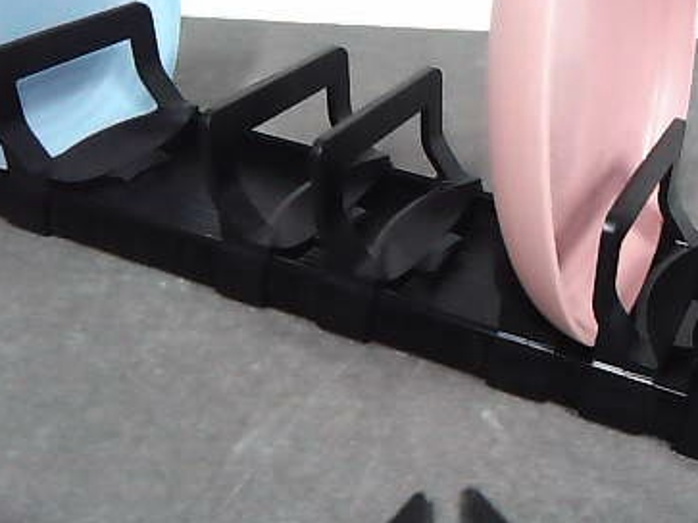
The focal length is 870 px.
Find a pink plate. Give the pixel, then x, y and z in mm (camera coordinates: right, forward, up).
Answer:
(591, 83), at (101, 361, 75)

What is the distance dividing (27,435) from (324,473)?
0.330ft

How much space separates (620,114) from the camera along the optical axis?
38.3 cm

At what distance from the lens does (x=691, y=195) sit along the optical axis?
1.514 feet

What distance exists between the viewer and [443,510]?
271 millimetres

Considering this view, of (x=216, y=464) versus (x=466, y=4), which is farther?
(x=466, y=4)

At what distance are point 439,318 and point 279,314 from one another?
2.96 inches

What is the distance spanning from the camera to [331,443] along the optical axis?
298 millimetres

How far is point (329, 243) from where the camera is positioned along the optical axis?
0.345 meters

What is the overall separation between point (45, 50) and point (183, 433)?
211mm

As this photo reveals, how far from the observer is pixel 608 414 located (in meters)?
0.300

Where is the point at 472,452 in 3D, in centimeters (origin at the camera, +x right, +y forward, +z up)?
(4.2, 29.3, -6.6)

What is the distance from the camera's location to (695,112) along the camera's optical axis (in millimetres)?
562

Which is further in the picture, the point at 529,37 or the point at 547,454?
the point at 547,454

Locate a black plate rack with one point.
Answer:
[368,266]

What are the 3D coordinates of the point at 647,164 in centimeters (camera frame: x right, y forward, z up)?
(10.9, 31.1, 3.6)

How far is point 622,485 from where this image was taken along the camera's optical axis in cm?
27.9

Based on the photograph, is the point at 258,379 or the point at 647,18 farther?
the point at 647,18

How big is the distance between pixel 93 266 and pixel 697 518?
0.269 m
